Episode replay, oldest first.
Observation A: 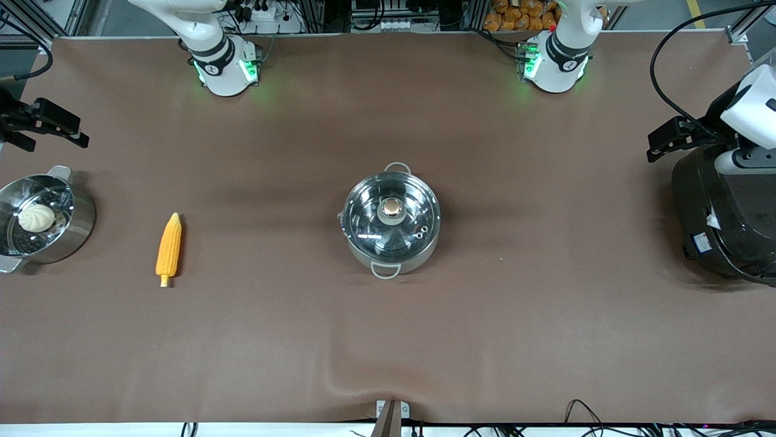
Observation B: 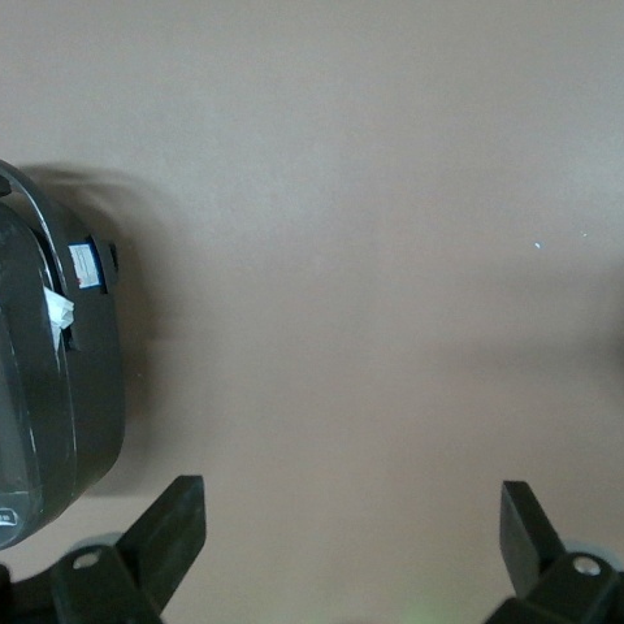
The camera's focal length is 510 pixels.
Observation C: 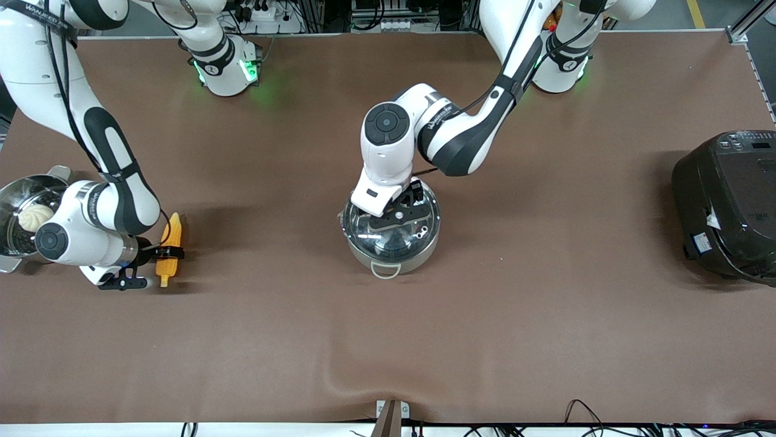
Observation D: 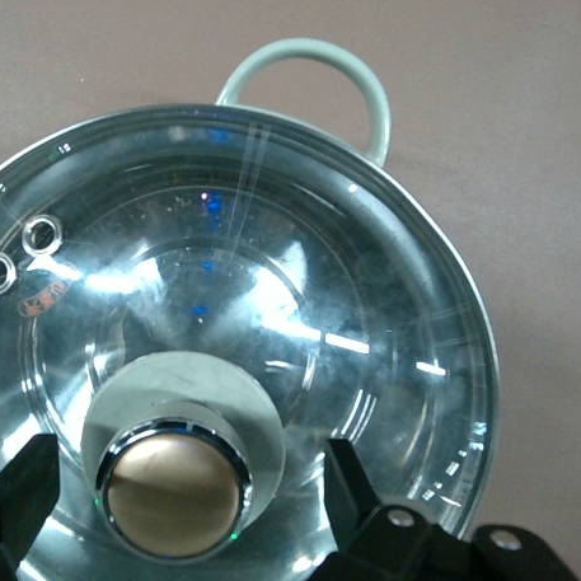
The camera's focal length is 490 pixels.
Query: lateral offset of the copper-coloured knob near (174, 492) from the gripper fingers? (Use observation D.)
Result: 0.3 centimetres to the left
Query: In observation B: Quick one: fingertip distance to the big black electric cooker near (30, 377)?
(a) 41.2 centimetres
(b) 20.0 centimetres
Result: a
